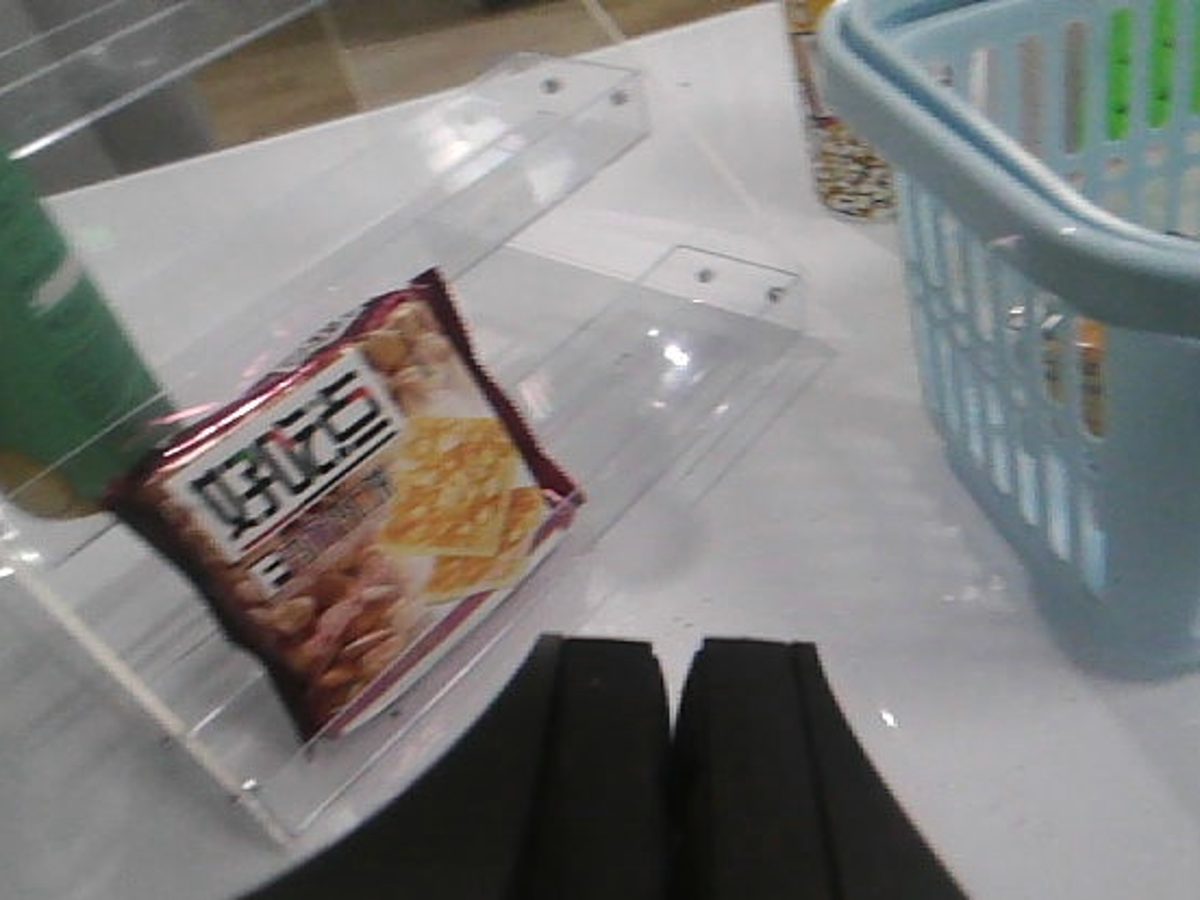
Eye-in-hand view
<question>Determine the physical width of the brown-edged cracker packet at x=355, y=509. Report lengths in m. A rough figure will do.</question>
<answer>I'd put it at 0.13 meters.</answer>
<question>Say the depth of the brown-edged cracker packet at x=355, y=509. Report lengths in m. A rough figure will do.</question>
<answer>The camera is 0.38 meters from the brown-edged cracker packet at x=355, y=509.</answer>
